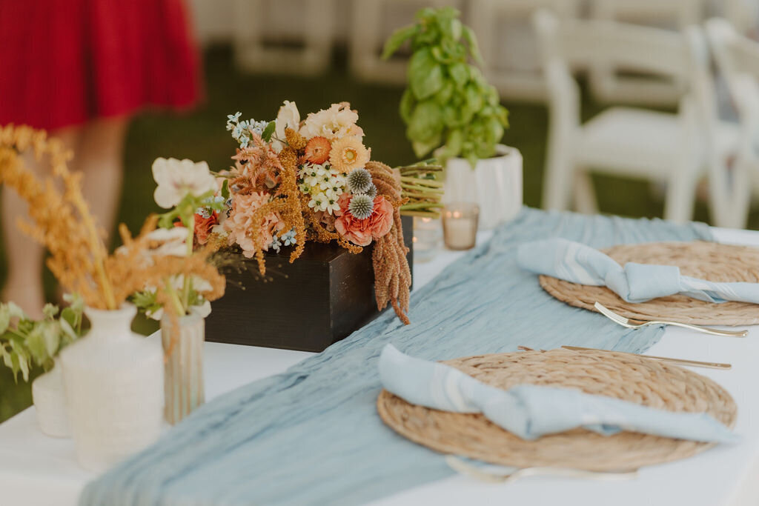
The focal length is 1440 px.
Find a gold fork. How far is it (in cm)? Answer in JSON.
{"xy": [534, 472], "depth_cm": 133.0}
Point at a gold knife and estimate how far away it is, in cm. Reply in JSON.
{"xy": [659, 358], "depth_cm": 157.6}
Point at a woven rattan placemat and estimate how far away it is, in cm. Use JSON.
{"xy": [577, 440], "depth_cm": 137.7}
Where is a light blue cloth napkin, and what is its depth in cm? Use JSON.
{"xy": [537, 405], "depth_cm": 136.7}
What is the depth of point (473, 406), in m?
1.421
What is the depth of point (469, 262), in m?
1.979
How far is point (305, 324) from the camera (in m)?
1.636
